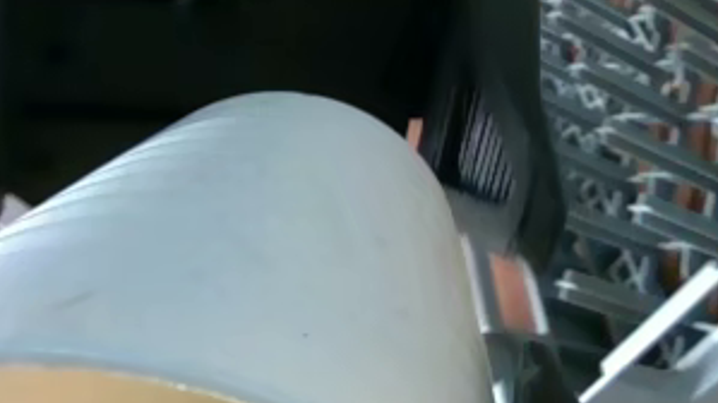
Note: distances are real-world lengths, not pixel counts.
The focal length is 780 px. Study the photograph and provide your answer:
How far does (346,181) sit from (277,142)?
0.013 m

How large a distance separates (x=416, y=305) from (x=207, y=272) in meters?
0.024

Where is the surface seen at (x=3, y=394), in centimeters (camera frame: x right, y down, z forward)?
(-4.5, 2.5, 11.1)

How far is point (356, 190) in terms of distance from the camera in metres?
0.107

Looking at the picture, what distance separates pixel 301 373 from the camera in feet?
0.221

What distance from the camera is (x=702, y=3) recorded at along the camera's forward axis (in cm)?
42.2

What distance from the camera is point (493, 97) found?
0.153 metres

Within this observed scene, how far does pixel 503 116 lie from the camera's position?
15.0 centimetres

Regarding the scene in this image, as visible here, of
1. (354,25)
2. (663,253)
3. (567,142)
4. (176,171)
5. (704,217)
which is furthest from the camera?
(567,142)

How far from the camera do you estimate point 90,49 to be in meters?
0.176

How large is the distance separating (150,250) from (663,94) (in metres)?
0.415

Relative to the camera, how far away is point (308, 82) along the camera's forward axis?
0.186 metres

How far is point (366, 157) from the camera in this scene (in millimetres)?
121

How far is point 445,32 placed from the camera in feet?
0.590

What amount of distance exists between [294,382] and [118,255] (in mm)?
24

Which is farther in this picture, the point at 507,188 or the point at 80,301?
the point at 507,188

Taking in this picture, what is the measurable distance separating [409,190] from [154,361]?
0.061 metres

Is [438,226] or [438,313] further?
[438,226]

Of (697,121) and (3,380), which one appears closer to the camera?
(3,380)

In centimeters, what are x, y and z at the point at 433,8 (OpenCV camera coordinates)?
(1.8, -4.6, 18.0)

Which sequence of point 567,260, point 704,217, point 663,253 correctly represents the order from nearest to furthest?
point 704,217
point 663,253
point 567,260

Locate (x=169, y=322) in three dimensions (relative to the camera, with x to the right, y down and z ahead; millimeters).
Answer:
(-15, 10, 69)
